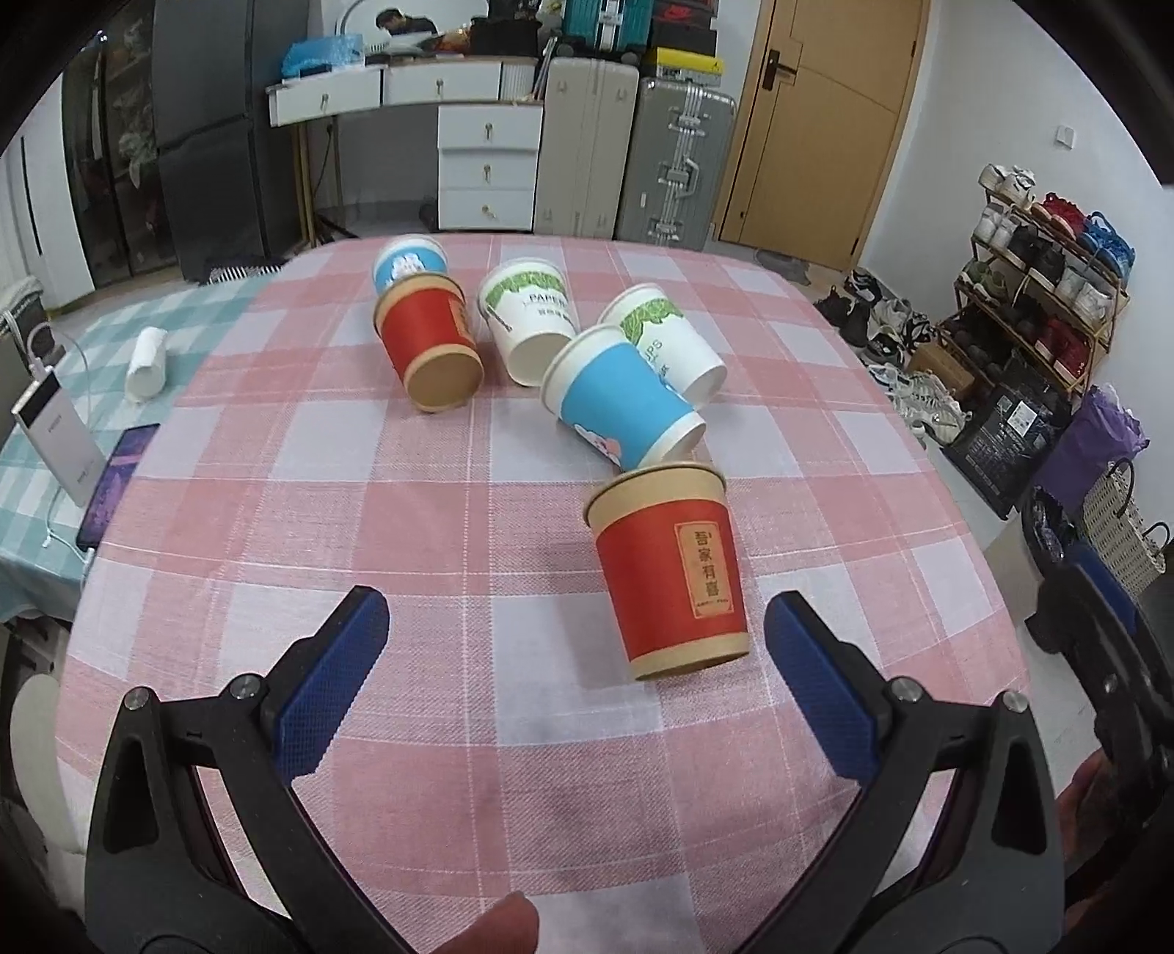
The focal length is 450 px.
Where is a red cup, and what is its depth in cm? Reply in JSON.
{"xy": [662, 528], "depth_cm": 18.5}
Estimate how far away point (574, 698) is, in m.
0.190
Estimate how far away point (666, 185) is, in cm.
133.1
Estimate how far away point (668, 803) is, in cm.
15.7
